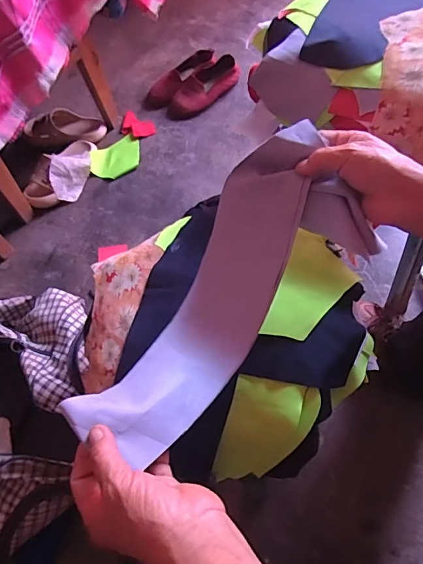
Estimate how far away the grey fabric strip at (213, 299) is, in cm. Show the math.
Endpoints: (76, 435), (343, 183)
Actual size ≈ 33.8 cm
Apparent size = √((343 − 76)² + (435 − 183)²) = 367 px
Focal length ≈ 430 px
Depth = focal length × actual size ÷ apparent size = 430 × 33.8 ÷ 367 = 39.6 cm
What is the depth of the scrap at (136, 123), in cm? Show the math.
Endpoints: (123, 117), (155, 133)
Actual size ≈ 9.4 cm
Apparent size = √((155 − 123)² + (133 − 117)²) = 36 px
Depth = focal length × actual size ÷ apparent size = 430 × 9.4 ÷ 36 = 112.3 cm
